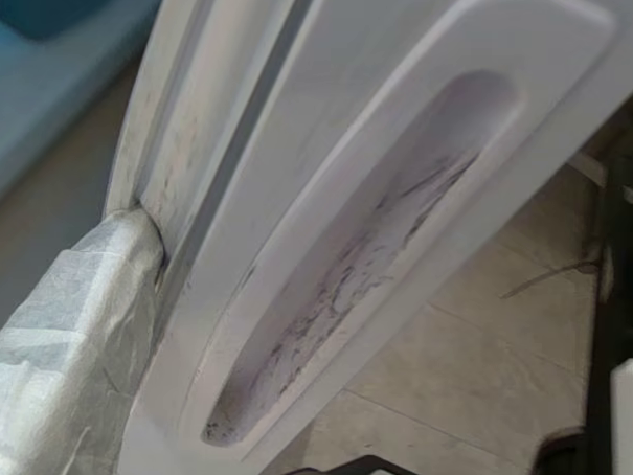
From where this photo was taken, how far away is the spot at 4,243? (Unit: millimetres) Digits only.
423
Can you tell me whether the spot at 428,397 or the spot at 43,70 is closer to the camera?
spot at 43,70
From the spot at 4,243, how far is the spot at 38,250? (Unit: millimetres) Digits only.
19
